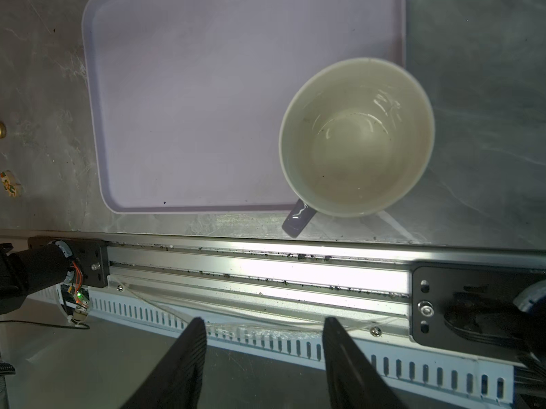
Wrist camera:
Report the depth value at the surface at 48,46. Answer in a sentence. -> The surface at 48,46 appears at a camera distance of 34.4cm.
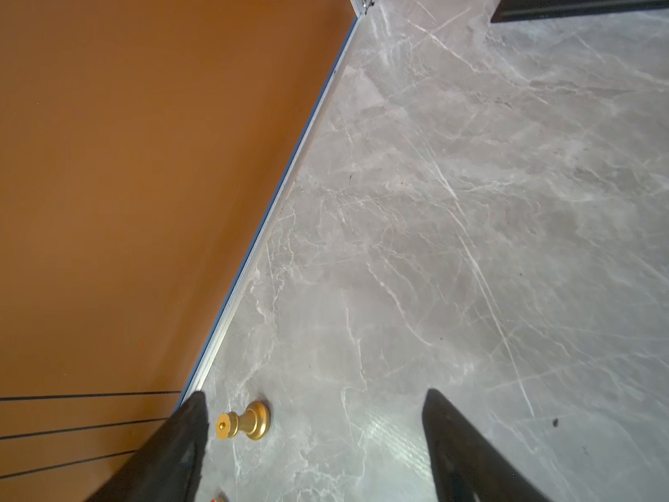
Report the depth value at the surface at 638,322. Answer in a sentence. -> The surface at 638,322 appears at a camera distance of 17.3cm.
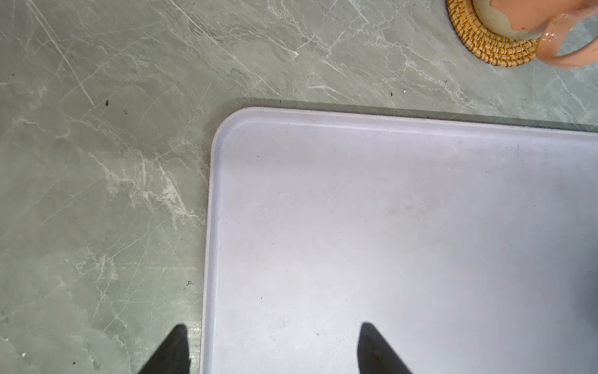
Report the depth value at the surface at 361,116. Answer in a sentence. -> The surface at 361,116 appears at a camera distance of 24.7cm.
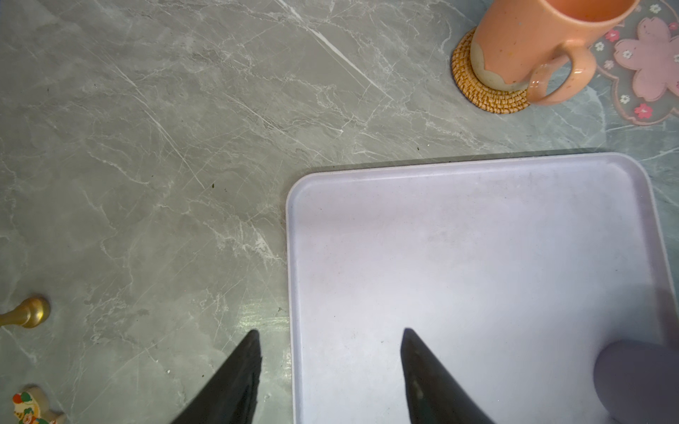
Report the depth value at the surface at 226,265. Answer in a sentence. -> The surface at 226,265 appears at a camera distance of 26.0cm.
